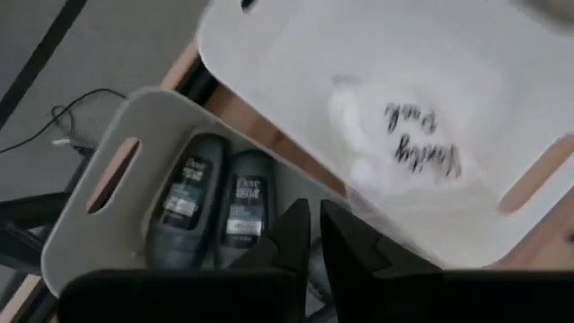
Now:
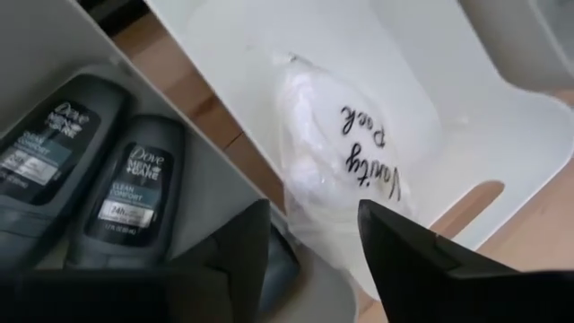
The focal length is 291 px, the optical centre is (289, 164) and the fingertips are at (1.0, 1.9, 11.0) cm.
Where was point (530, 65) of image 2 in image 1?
out of view
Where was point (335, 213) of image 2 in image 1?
[394, 198]
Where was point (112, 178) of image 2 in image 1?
[229, 204]
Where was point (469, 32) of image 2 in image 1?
out of view
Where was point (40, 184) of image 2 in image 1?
[188, 216]
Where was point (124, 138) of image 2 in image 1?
[230, 173]
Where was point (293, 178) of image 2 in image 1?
[351, 177]
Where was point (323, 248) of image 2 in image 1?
[388, 229]
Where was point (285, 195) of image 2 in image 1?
[347, 191]
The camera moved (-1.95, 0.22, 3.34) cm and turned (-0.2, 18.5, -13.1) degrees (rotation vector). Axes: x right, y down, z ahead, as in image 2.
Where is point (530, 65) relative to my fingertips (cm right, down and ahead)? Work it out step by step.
Same point in image 1: out of view, so can't triangulate
Estimated depth ≈ 15.1 cm
Right of the camera ≈ 12.7 cm
Down from the camera ≈ -5.2 cm
From the fingertips = (right, down, depth) − fingertips = (12.7, -5.2, 15.1) − (1.0, 1.9, 11.0) = (11.7, -7.1, 4.1) cm
Between the fingers? no
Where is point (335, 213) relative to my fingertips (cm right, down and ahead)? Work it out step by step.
Same point in image 1: (394, 198)
Lens distortion: small
Corrected for the turn = (394, 198) rotated by (0.2, -18.5, 13.1) degrees = (287, 206)
Parallax in x = 287 − 335 = -48 px
Pixels from centre = 287 − 289 = -2 px
Depth = (focal length × move right − pixels from centre × move ahead) ÷ parallax = (291 × (-1.95) − (-2) × 3.34) ÷ (-48) = (-567.45 − (-6.68)) ÷ (-48) = -560.77 ÷ (-48) = 11.7 cm
Right of the camera = (x − centre x) × depth ÷ focal length = (335 − 289) × 11.7 ÷ 291 = 1.8 cm
Down from the camera = (y − centre y) × depth ÷ focal length = (213 − 164) × 11.7 ÷ 291 = 2.0 cm
From the fingertips = (right, down, depth) − fingertips = (1.8, 2.0, 11.7) − (1.0, 1.9, 11.0) = (0.8, 0.1, 0.7) cm
Between the fingers? maybe
